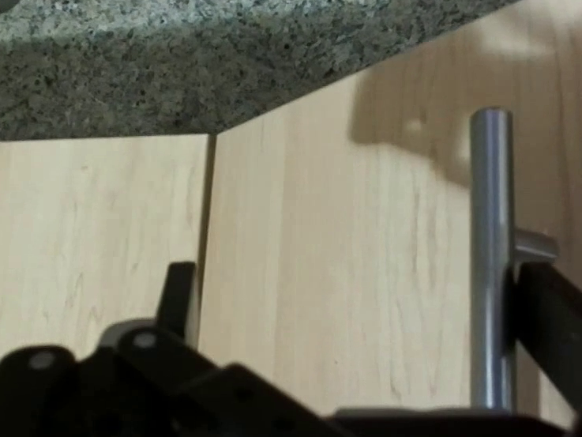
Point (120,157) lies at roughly 370 millimeters from the camera.
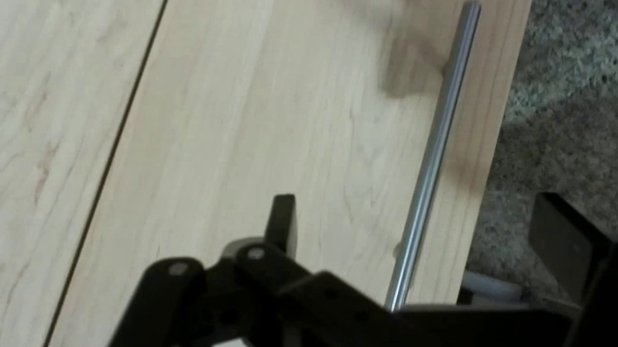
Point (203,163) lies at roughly 310 millimeters from the camera.
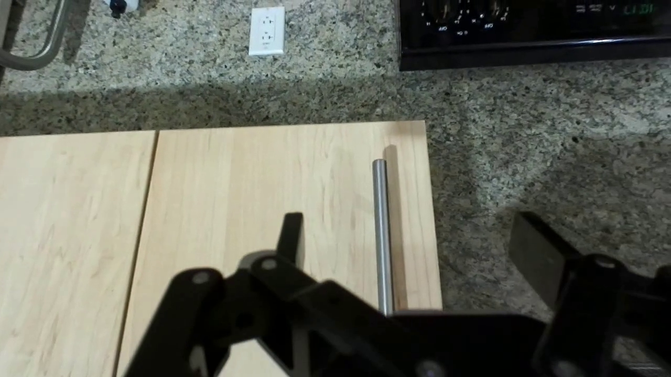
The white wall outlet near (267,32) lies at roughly 766 millimeters from the camera.
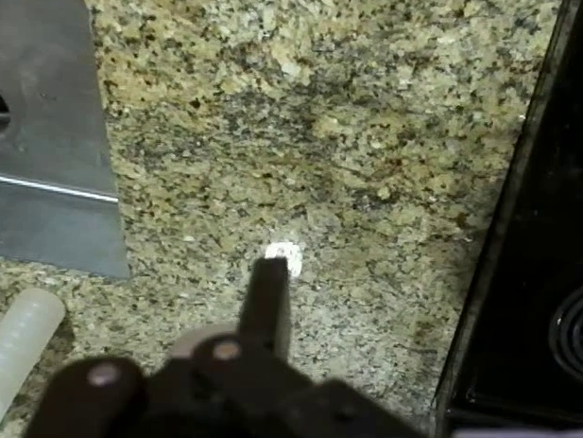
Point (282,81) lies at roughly 612 millimeters from the camera.
